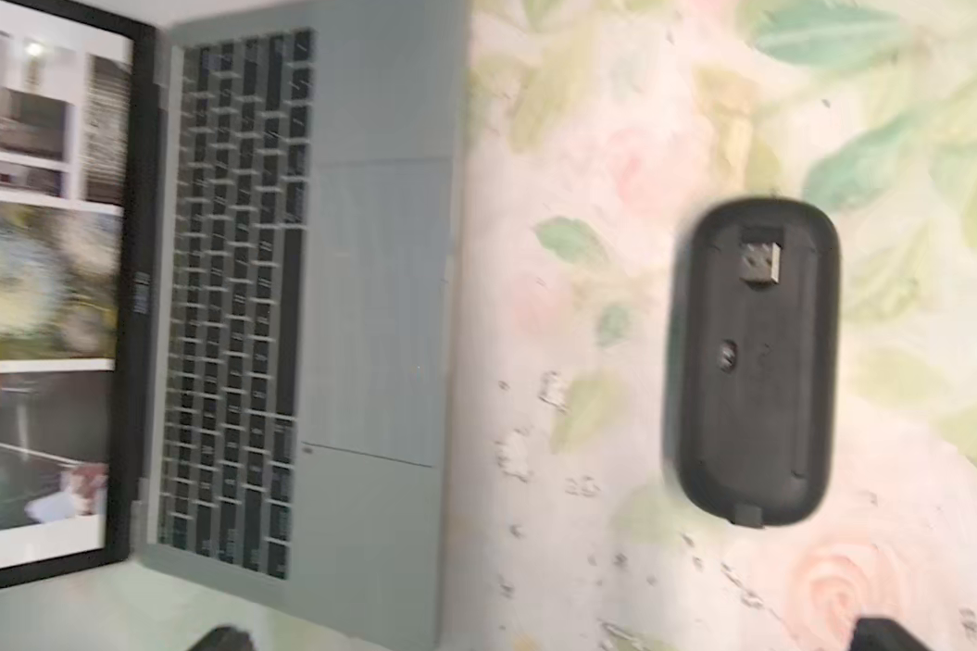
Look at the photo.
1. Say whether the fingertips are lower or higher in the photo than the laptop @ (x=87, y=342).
lower
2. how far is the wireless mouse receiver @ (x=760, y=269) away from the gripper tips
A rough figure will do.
16 cm
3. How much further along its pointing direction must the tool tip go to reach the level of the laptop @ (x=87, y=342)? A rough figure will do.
23 cm
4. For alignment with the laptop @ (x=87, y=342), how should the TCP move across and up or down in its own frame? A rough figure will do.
left 26 cm; down 10 cm
